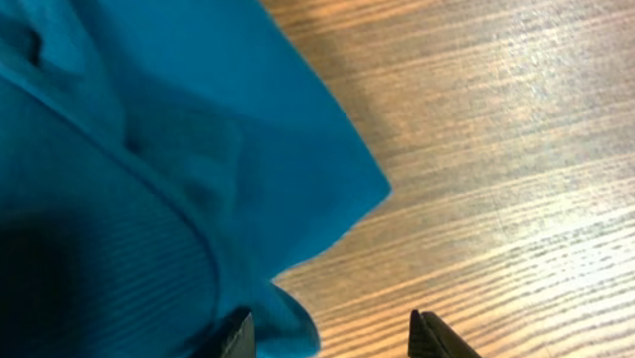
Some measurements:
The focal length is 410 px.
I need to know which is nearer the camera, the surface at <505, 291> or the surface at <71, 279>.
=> surface at <71, 279>
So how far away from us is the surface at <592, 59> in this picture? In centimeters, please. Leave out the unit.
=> 18.4
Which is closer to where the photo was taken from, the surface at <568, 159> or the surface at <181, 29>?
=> surface at <181, 29>
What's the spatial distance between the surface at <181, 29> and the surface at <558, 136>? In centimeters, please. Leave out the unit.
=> 17.2
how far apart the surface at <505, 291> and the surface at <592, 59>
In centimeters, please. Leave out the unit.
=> 11.9
